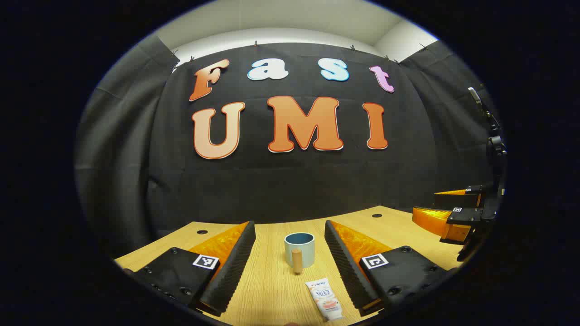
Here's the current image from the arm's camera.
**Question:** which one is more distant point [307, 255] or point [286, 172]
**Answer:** Point [286, 172].

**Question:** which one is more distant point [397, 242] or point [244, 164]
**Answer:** Point [244, 164].

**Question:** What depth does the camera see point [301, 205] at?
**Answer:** 27.2 inches.

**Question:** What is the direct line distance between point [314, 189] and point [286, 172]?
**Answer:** 6.6 inches.

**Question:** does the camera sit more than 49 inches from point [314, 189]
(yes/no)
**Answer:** No.

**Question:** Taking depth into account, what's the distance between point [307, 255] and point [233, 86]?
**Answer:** 36.8 inches.

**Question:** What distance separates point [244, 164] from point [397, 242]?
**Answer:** 30.2 inches.

